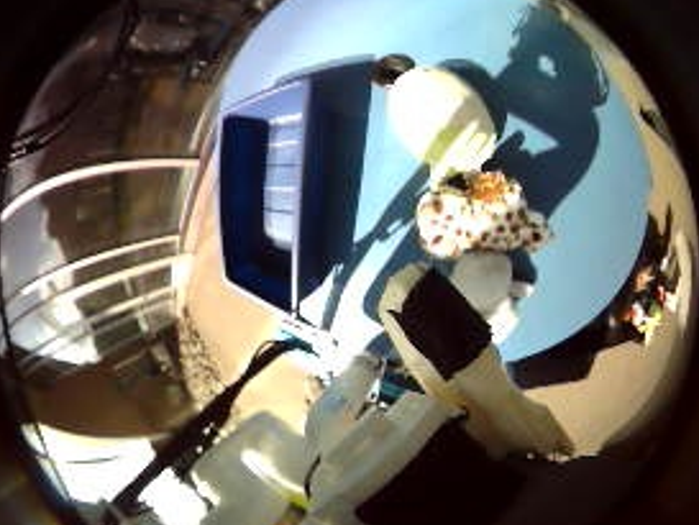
(1) From this vantage point, how far off is the spot at pixel (487, 195) (m)? Round it.
Solution: 0.18 m or so.
(2) Does the camera see the blue container @ (265, 198) at a greater distance than the spotted toy @ (477, 216)? Yes or no?
Solution: Yes
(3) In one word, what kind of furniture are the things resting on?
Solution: Table
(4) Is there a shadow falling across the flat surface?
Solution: Yes, a dark one.
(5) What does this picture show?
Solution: A fisheye view from a gripper shows a spotted item near its pale fingers, with a bin and strong shadows on a sunlit surface.
(6) Measure the blue container @ (265, 198) to the spot at pixel (206, 203), straight line. Use m. Round it.
Solution: That's roughly 2.05 m.
